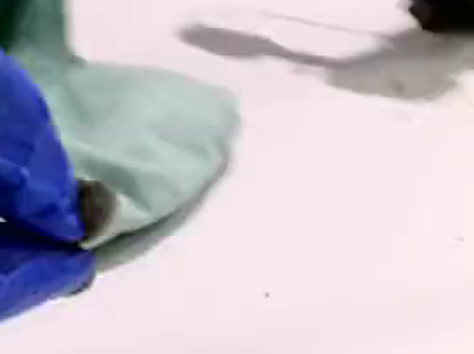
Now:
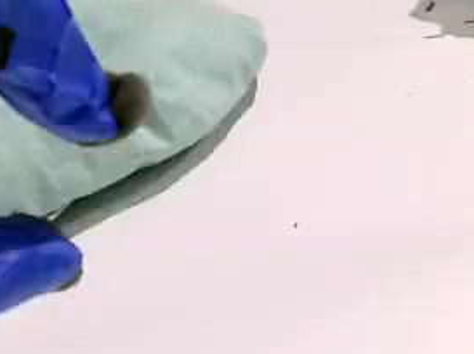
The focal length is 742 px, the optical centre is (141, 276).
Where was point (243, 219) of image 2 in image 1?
[211, 288]
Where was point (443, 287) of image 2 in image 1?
out of view
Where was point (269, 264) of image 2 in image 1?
[235, 335]
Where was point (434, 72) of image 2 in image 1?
[396, 148]
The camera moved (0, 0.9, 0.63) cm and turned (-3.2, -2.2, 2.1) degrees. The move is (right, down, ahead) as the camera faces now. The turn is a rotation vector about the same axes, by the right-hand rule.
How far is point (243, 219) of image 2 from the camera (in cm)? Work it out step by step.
Same point in image 1: (211, 288)
Lens distortion: too large to triangulate
Depth by eye ≈ 21.6 cm
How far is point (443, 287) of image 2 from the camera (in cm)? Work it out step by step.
Same point in image 1: out of view, so can't triangulate
Depth by eye ≈ 19.6 cm
